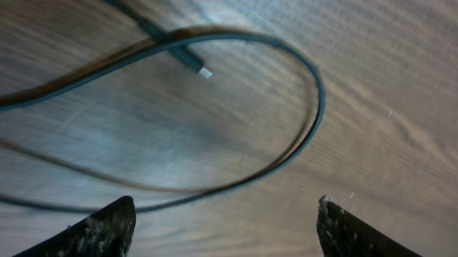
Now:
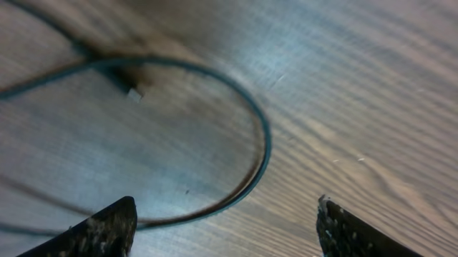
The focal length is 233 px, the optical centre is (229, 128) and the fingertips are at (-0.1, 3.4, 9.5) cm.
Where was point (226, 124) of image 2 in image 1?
[280, 92]
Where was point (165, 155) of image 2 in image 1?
[224, 127]
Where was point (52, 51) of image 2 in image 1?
[117, 32]
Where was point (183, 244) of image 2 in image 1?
[236, 205]
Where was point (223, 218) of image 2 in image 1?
[273, 176]
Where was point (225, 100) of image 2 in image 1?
[281, 68]
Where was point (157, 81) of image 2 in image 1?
[220, 56]
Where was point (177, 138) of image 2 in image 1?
[235, 109]
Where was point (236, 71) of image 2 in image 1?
[293, 40]
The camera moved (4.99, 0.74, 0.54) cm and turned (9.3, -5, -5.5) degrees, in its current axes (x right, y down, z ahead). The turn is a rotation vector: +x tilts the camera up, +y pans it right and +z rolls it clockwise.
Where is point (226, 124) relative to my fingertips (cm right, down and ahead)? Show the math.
In image 1: (280, 92)
Lens distortion: small
Without the rotation = (280, 92) rotated by (-9.3, 5, 5.5) degrees = (303, 136)
Shift in x = 303 − 226 = 77 px
Pixels from centre = 303 − 229 = 74 px
Depth = (focal length × move right − pixels from centre × move ahead) ÷ shift = (233 × 4.99 − 74 × 0.54) ÷ 77 = (1162.67 − 39.96) ÷ 77 = 1122.71 ÷ 77 = 14.6 cm
Right of the camera = (x − centre x) × depth ÷ focal length = (226 − 229) × 14.6 ÷ 233 = -0.2 cm
Down from the camera = (y − centre y) × depth ÷ focal length = (124 − 128) × 14.6 ÷ 233 = -0.3 cm
Offset = (right, down, depth) − fingertips = (-0.2, -0.3, 14.6) − (-0.1, 3.4, 9.5) = (-0.1, -3.7, 5.1) cm
Would closing now pinch that exact spot? no
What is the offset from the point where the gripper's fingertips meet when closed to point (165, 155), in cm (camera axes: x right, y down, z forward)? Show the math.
In image 1: (224, 127)
Lens distortion: small
Without the rotation = (224, 127) rotated by (-9.3, 5, 5.5) degrees = (243, 166)
Shift in x = 243 − 165 = 78 px
Pixels from centre = 243 − 229 = 14 px
Depth = (focal length × move right − pixels from centre × move ahead) ÷ shift = (233 × 4.99 − 14 × 0.54) ÷ 78 = (1162.67 − 7.56) ÷ 78 = 1155.11 ÷ 78 = 14.8 cm
Right of the camera = (x − centre x) × depth ÷ focal length = (165 − 229) × 14.8 ÷ 233 = -4.1 cm
Down from the camera = (y − centre y) × depth ÷ focal length = (155 − 128) × 14.8 ÷ 233 = 1.7 cm
Offset = (right, down, depth) − fingertips = (-4.1, 1.7, 14.8) − (-0.1, 3.4, 9.5) = (-4.0, -1.7, 5.3) cm
Would closing now pinch that exact spot? no
